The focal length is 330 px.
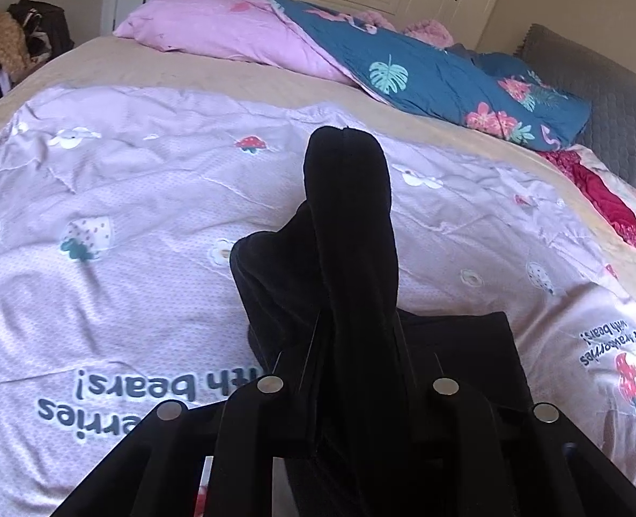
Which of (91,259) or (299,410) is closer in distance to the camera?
(299,410)

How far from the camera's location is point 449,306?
13.62 inches

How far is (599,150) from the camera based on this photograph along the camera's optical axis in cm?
103.5

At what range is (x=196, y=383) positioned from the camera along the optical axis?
232mm

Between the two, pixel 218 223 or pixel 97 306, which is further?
pixel 218 223

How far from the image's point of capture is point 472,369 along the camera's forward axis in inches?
10.70

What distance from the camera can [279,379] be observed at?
8.1 centimetres

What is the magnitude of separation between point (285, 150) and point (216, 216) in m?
0.187

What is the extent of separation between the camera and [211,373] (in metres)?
0.240

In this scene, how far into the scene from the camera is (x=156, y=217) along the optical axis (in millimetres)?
324

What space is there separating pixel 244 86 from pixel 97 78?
38.3 centimetres

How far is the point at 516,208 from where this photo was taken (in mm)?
549

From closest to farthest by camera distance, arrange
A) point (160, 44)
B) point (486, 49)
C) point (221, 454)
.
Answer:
point (221, 454)
point (160, 44)
point (486, 49)

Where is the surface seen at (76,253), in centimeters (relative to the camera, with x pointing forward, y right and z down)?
(25.1, -22.9, -0.1)

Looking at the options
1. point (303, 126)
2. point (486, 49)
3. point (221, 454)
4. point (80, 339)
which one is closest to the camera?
point (221, 454)

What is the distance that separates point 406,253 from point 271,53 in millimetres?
795

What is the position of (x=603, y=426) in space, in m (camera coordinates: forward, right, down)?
(0.247, 0.334, 0.213)

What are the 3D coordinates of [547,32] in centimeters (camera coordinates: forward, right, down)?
(130.3, 137.0, -139.7)

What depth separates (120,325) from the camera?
24.0cm

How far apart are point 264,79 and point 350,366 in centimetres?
84.2

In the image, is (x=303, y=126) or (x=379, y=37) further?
(x=379, y=37)

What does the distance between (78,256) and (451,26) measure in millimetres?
2907

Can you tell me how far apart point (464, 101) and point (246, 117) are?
26.47 inches
